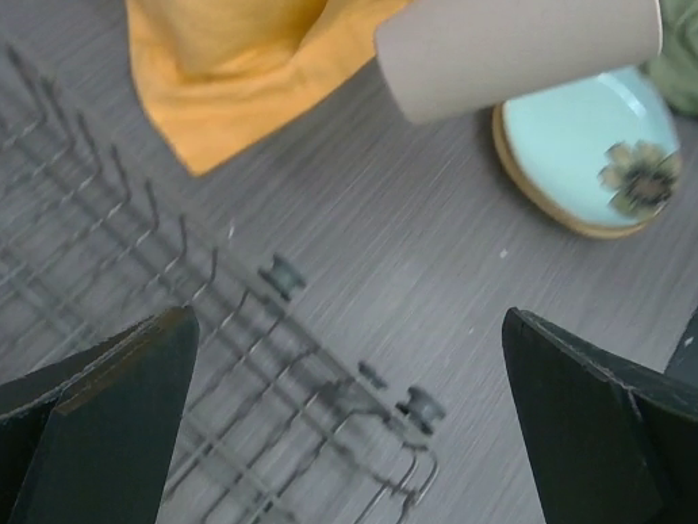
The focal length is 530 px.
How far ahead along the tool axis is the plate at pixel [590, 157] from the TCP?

32.1 centimetres

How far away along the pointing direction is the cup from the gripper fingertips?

15.9 centimetres

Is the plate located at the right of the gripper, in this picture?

Yes

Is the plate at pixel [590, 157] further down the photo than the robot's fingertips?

No

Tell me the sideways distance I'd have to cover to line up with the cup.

8.0 centimetres to the right

